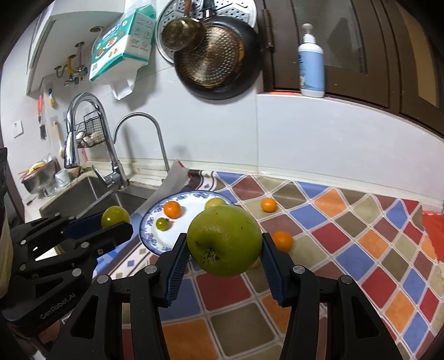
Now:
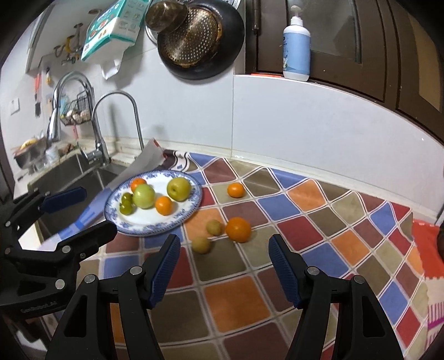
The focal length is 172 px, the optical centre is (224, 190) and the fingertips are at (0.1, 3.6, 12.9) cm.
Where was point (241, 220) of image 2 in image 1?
[283, 233]
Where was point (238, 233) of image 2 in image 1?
[283, 244]
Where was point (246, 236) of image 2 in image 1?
[289, 246]
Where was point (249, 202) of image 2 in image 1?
[282, 215]
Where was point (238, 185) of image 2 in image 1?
[270, 200]
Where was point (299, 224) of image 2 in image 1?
[328, 229]
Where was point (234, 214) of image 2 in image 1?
[272, 228]
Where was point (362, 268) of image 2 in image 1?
[385, 260]
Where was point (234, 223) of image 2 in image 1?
[278, 237]
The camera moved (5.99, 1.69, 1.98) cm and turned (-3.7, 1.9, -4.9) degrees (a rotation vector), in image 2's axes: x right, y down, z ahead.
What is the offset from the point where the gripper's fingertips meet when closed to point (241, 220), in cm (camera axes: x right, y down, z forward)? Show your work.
In image 1: (283, 233)
Lens distortion: too large to triangulate
Estimated depth ≈ 25.5 cm
Right of the camera ≈ 2.6 cm
Down from the camera ≈ 4.6 cm
Offset = (right, down, depth) − fingertips = (2.6, 4.6, 25.5) − (0.1, 3.6, 12.9) = (2.5, 1.0, 12.6) cm
Between the fingers? no
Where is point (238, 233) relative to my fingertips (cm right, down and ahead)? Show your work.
In image 1: (283, 244)
Lens distortion: too large to triangulate
Estimated depth ≈ 24.7 cm
Right of the camera ≈ 2.1 cm
Down from the camera ≈ 6.3 cm
Offset = (right, down, depth) − fingertips = (2.1, 6.3, 24.7) − (0.1, 3.6, 12.9) = (2.0, 2.7, 11.8) cm
Between the fingers? no
